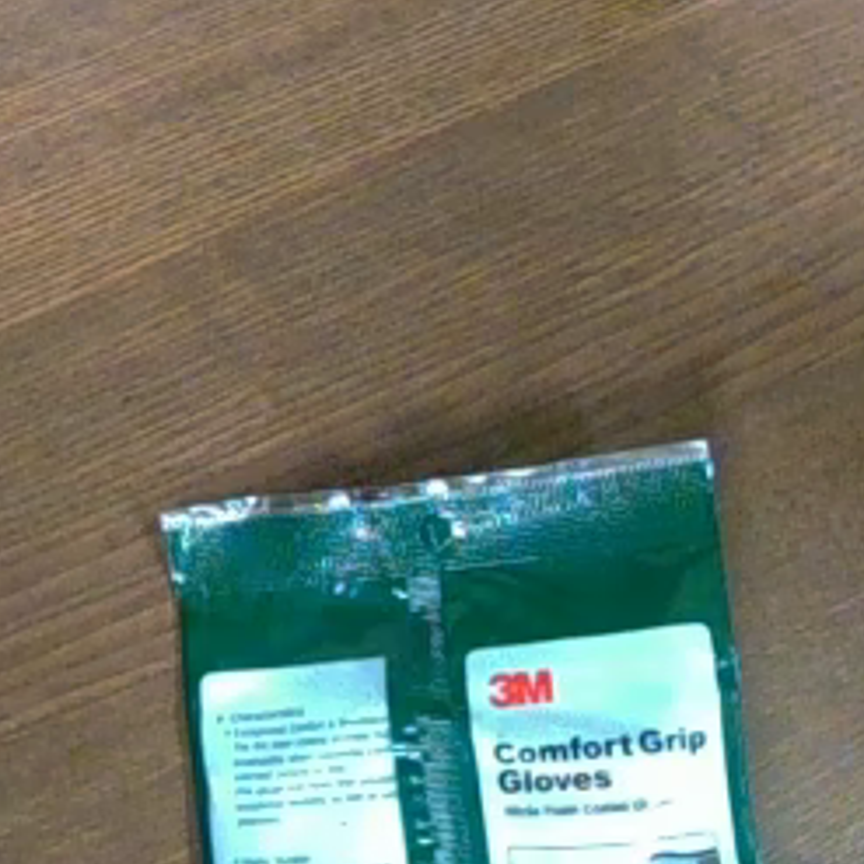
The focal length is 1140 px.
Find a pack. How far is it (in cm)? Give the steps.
Position in the image: (463, 662)
Opposite edges: (200, 808), (742, 741)
Size in the image = √((742 − 200)² + (808 − 741)²) = 546 px
Actual size ≈ 13.3 cm
Distance = focal length × actual size / size in the image = 1140 × 13.3 / 546 = 27.8 cm
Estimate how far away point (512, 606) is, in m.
0.275
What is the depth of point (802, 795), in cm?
29.7
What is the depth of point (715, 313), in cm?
31.6
